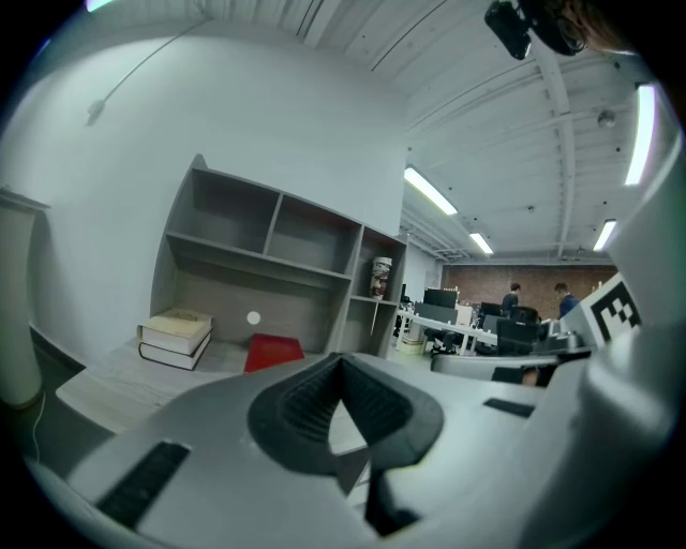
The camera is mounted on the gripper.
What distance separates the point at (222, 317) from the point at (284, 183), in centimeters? roughly 56.0 centimeters
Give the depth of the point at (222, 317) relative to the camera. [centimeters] About 49.0 centimeters from the camera.
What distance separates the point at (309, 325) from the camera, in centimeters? Depth: 63.6 centimeters.
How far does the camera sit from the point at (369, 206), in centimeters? I'd estimate 76.6 centimeters.
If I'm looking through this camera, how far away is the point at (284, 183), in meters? Looks like 0.576 meters.
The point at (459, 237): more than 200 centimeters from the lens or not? Yes
